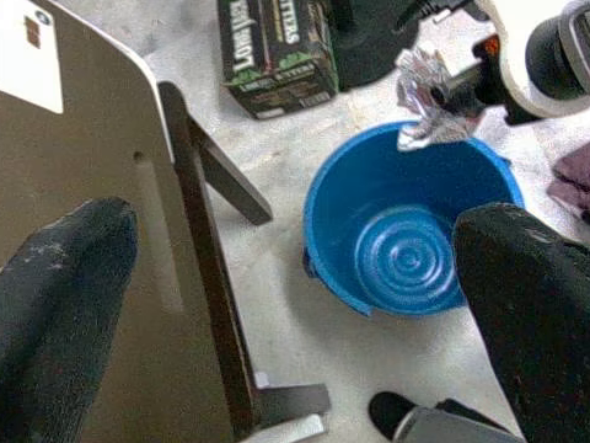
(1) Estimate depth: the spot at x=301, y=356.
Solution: 83.2 cm
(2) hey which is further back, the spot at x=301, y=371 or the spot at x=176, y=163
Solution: the spot at x=301, y=371
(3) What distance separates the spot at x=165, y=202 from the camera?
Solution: 36.2 cm
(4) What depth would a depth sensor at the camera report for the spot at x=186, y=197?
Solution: 47.1 cm
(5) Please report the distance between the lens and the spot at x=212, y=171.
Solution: 68.9 cm
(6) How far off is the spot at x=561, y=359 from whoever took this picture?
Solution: 7.2 cm
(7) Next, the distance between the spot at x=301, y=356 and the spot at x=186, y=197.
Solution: 45.0 cm
